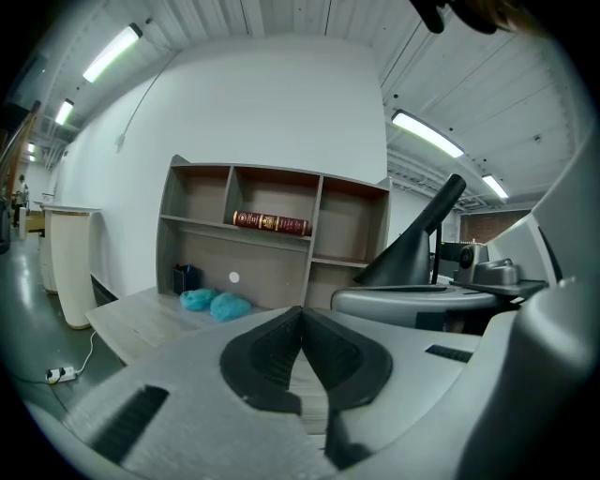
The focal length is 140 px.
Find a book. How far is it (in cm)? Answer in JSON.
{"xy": [271, 222], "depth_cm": 39.1}
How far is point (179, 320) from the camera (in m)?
0.349
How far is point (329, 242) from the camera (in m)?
0.568
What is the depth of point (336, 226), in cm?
56.6
